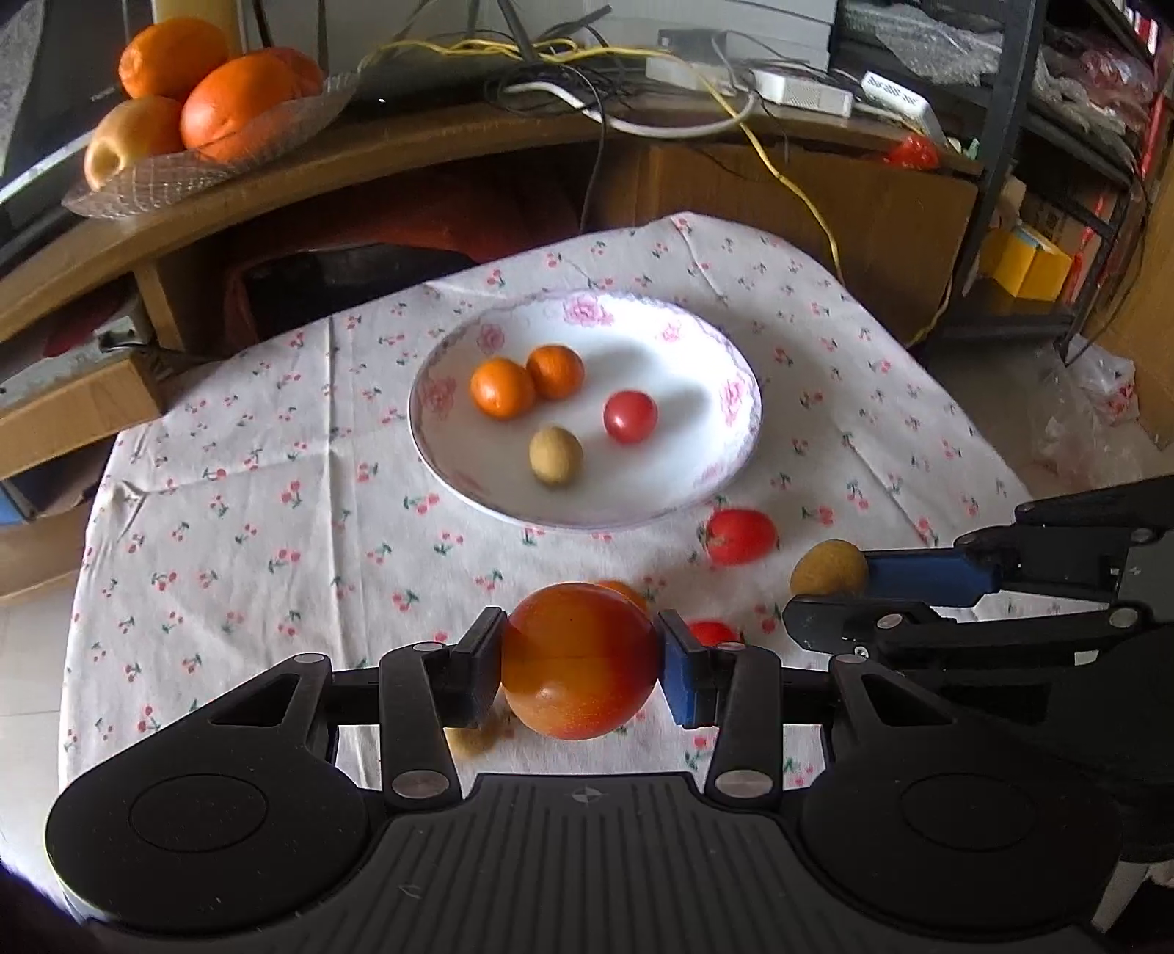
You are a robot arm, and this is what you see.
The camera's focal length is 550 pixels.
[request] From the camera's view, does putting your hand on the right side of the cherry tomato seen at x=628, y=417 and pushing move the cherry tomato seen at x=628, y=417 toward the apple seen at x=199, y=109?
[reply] yes
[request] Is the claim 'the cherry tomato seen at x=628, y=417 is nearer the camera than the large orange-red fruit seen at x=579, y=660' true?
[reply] no
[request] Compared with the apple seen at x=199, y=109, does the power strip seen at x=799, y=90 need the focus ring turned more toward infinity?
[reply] yes
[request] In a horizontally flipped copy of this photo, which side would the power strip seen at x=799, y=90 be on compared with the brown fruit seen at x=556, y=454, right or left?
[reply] left
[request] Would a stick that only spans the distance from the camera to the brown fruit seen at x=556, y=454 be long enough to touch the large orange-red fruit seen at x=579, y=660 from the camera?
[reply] yes
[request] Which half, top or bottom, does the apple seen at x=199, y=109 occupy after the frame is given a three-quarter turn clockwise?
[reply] bottom
